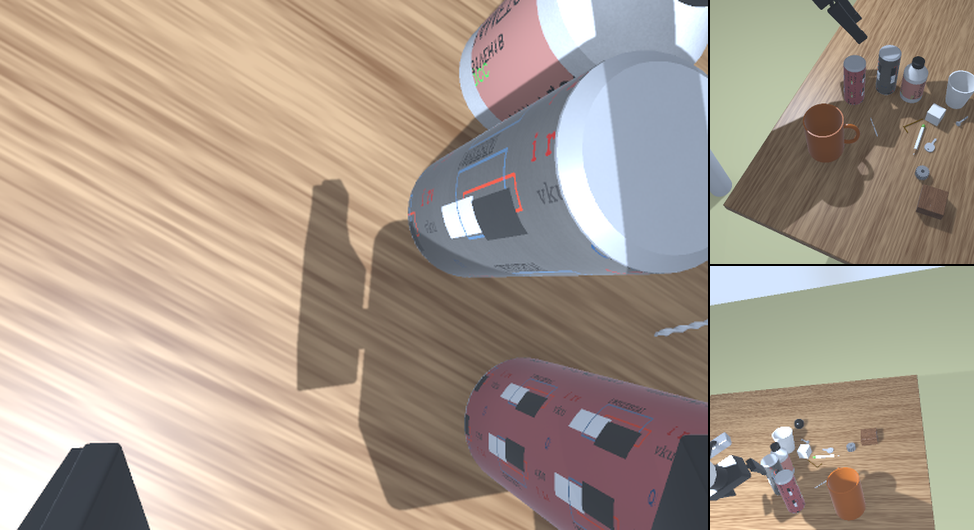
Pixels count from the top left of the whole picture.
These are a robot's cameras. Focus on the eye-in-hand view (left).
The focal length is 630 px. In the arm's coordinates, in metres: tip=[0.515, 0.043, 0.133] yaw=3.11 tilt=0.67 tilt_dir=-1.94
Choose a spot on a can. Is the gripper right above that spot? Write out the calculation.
Can: pixel (619, 445)
Going straight down, the gripper lands at: (308, 372)
Error right in the image ≈ 0.068 m
Error up in the image ≈ -0.008 m
Image right, in the arm's axes = (cos(yaw), sin(yaw)) = (cos(3.11), sin(3.11)) = (-1.000, 0.032)
Image up, in the arm's axes = (-sin(yaw), cos(yaw)) = (-0.032, -1.000)
Move = error right × image right + error up × image up = 0.068 × (-1.000, 0.032) + (-0.008) × (-0.032, -1.000) = (-0.068, 0.010) m
Target = tip + move = (0.515, 0.043) + (-0.068, 0.010) = (0.447, 0.053) m
Length of the move = √((-0.068)² + 0.010²) = 0.069 m
Lined up (within 0.02 m)? 0.069 ≥ 0.02, so no
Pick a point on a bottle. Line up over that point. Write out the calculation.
Bottle: pixel (610, 3)
Going straight down, the gripper lands at: (308, 372)
Error right in the image ≈ 0.075 m
Error up in the image ≈ 0.116 m
Image right, in the arm's axes = (cos(yaw), sin(yaw)) = (cos(3.11), sin(3.11)) = (-1.000, 0.032)
Image up, in the arm's axes = (-sin(yaw), cos(yaw)) = (-0.032, -1.000)
Move = error right × image right + error up × image up = 0.075 × (-1.000, 0.032) + 0.116 × (-0.032, -1.000) = (-0.079, -0.114) m
Target = tip + move = (0.515, 0.043) + (-0.079, -0.114) = (0.436, -0.071) m
Length of the move = √((-0.079)² + (-0.114)²) = 0.139 m
Lined up already (within 0.02 m)? 0.139 ≥ 0.02, so no
